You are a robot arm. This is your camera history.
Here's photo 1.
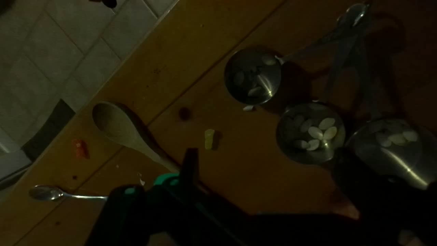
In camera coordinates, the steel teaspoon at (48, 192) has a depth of 463 mm.
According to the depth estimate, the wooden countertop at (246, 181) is 351 mm from the camera.
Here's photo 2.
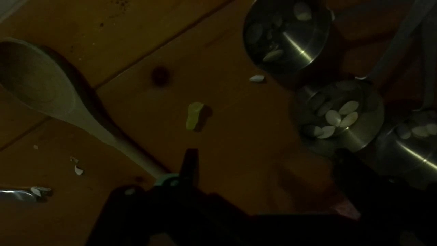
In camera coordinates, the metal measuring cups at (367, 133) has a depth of 222 mm.
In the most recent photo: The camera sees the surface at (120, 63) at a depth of 219 mm.
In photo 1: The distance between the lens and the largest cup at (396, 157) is 265 mm.
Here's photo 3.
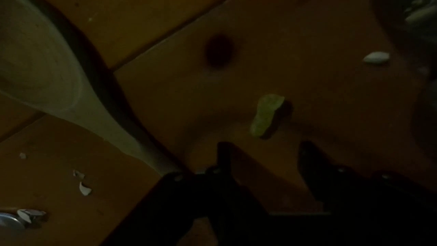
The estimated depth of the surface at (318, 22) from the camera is 129 mm.
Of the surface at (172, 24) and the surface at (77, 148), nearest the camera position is the surface at (172, 24).
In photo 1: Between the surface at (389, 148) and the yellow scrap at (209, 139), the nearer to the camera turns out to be the surface at (389, 148).
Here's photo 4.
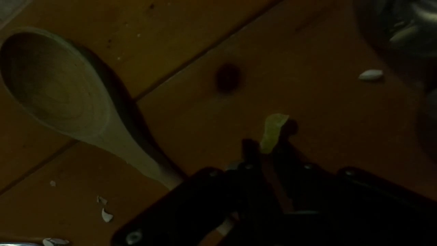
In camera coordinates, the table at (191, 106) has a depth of 164 mm.
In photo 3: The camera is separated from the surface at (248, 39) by 135 mm.
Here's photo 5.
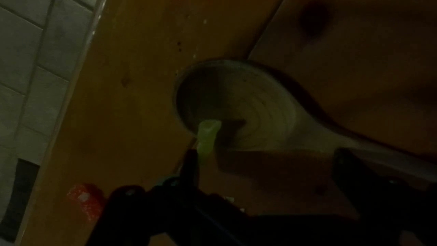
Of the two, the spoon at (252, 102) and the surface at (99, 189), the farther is the surface at (99, 189).
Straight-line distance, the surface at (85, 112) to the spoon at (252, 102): 108 mm.
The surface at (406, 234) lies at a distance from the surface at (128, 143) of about 234 mm.
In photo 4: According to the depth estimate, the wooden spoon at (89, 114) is 162 mm from the camera.
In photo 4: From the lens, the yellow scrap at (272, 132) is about 162 mm away.
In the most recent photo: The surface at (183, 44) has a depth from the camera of 143 mm.
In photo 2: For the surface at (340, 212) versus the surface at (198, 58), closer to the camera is the surface at (198, 58).
